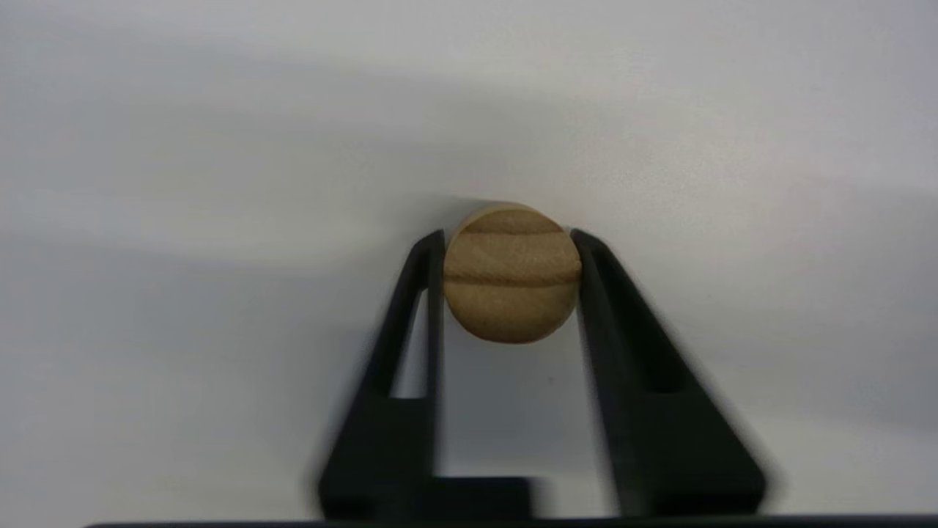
Q: I'd like to know the width of the cork at pixel x=513, y=257. (Unit: centimetres)
A: 3.0
